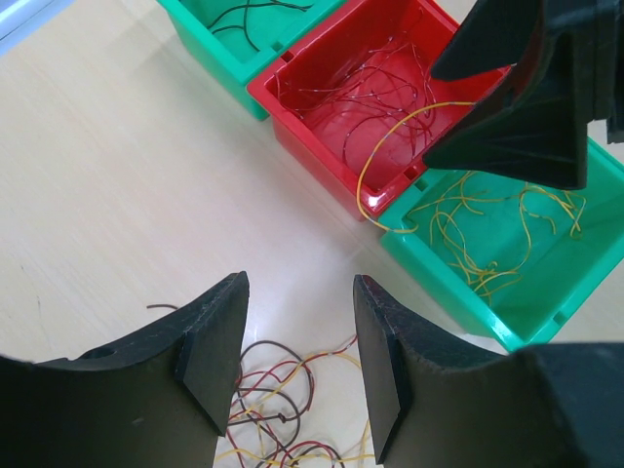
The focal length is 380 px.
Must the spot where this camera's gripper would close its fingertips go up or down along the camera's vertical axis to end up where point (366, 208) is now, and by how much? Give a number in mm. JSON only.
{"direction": "up", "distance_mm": 35}

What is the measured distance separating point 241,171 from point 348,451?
23.3cm

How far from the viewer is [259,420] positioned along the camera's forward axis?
28.1cm

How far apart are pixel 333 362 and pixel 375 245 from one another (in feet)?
0.317

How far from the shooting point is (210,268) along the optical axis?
302 millimetres

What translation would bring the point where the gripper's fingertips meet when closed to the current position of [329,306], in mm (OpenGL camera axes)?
(17, -36, -148)

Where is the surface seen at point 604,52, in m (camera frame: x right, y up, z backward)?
(0.083, 0.054, -0.109)

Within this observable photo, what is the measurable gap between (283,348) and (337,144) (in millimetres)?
170

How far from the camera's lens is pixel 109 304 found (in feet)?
0.971

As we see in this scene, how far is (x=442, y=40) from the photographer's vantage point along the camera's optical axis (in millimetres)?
304

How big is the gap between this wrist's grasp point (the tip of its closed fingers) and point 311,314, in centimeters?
15.3

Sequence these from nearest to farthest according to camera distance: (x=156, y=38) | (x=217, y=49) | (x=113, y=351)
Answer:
(x=113, y=351) → (x=217, y=49) → (x=156, y=38)

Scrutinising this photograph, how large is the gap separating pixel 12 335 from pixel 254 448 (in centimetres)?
20.6

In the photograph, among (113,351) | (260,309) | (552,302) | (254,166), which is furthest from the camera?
(254,166)

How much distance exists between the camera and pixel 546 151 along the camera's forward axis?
0.170m

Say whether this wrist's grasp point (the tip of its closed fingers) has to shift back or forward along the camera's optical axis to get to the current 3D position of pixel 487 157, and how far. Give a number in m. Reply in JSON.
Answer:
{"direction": "forward", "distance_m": 0.041}

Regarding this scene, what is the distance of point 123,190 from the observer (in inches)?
12.31

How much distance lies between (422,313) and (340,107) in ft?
0.598

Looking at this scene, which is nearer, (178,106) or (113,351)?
(113,351)

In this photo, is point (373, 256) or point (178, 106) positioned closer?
point (373, 256)

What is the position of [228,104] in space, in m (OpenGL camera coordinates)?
(-0.074, 0.116, -0.328)

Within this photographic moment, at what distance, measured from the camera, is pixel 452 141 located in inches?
7.38

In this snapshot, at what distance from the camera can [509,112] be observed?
0.491 feet

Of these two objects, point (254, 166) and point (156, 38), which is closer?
point (254, 166)

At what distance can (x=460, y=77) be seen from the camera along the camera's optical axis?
0.754 ft

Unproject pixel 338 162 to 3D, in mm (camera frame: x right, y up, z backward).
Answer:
(15, 48, -237)

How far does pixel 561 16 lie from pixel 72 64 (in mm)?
374
